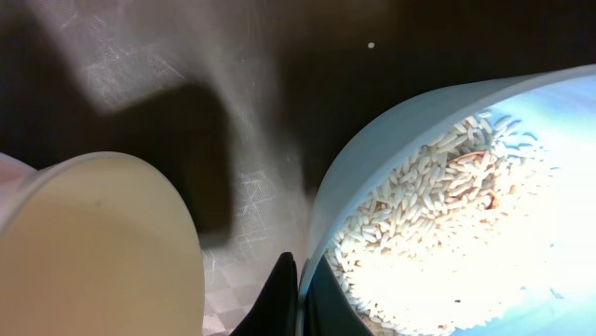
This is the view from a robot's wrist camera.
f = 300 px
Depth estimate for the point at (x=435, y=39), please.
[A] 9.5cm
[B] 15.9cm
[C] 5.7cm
[A] 9.5cm
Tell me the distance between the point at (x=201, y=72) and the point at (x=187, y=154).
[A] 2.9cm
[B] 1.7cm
[A] 2.9cm
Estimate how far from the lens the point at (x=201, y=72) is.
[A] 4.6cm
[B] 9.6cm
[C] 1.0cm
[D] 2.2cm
[B] 9.6cm
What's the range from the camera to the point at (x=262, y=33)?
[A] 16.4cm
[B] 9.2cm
[B] 9.2cm
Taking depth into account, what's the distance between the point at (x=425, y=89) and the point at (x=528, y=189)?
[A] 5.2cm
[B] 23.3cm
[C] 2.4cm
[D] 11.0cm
[A] 5.2cm
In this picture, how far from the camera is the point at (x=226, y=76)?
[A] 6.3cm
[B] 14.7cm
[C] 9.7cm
[C] 9.7cm
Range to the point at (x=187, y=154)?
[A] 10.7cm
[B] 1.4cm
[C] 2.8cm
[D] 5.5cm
[A] 10.7cm
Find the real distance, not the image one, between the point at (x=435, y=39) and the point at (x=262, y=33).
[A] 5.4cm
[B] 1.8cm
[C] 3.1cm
[A] 5.4cm
